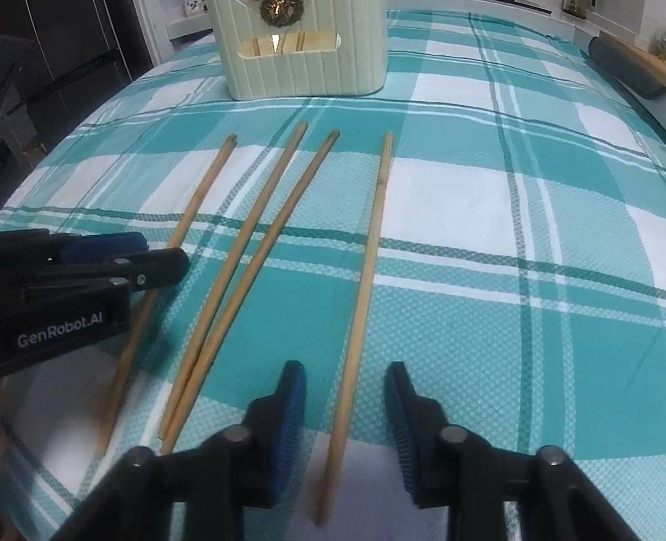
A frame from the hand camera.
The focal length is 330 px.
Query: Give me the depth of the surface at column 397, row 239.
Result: Around 168 millimetres.
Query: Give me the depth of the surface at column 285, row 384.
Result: Around 105 millimetres.
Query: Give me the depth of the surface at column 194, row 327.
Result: Around 147 millimetres.
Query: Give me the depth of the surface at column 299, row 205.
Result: Around 191 millimetres.
